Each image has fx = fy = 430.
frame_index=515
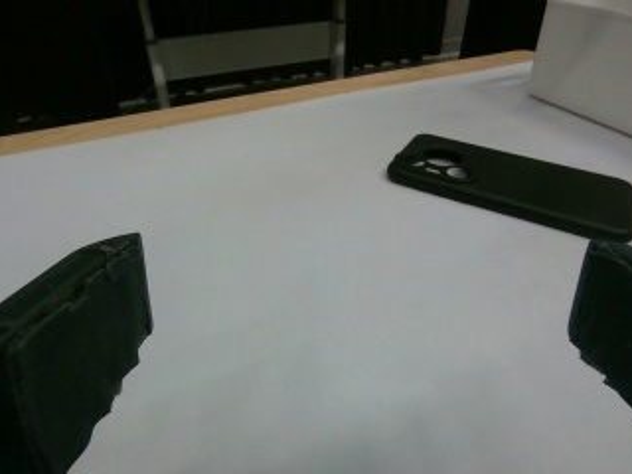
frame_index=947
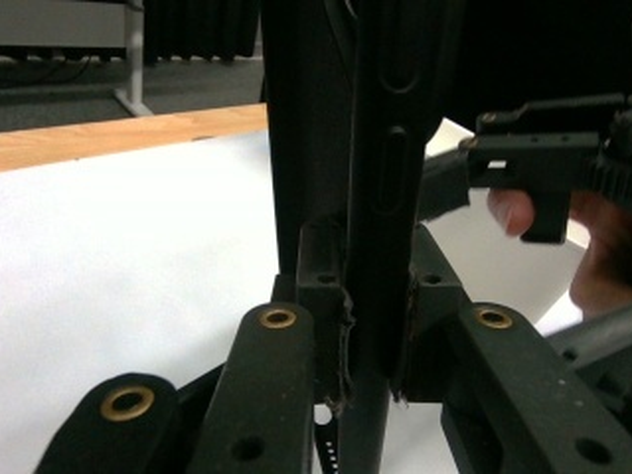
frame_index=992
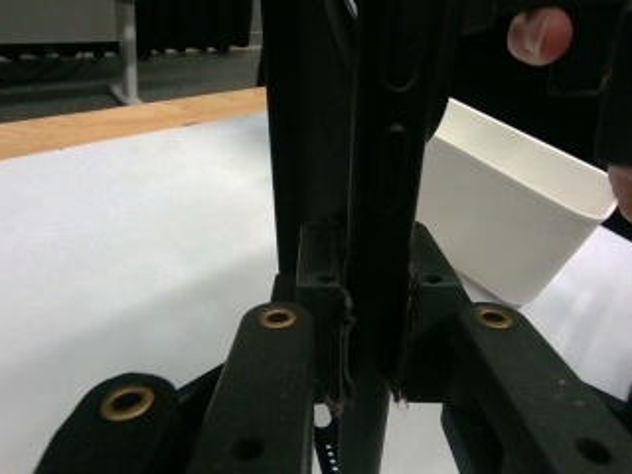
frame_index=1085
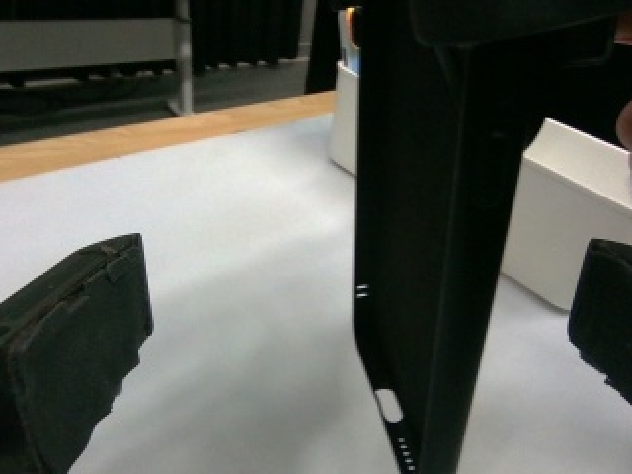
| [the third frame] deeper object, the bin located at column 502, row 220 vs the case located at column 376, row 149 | the bin |
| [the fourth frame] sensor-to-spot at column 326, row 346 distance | 25.4 centimetres |
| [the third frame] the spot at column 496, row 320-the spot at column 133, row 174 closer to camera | the spot at column 496, row 320 |
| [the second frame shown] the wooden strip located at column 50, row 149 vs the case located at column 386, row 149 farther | the wooden strip |
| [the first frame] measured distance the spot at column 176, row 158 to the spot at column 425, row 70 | 39.7 centimetres |
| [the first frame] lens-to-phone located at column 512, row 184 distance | 29.9 centimetres |
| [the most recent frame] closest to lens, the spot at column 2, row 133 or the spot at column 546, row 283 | the spot at column 546, row 283 |
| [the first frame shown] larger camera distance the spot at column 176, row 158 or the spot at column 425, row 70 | the spot at column 425, row 70 |
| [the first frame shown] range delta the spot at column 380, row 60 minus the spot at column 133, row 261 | 237.6 centimetres |
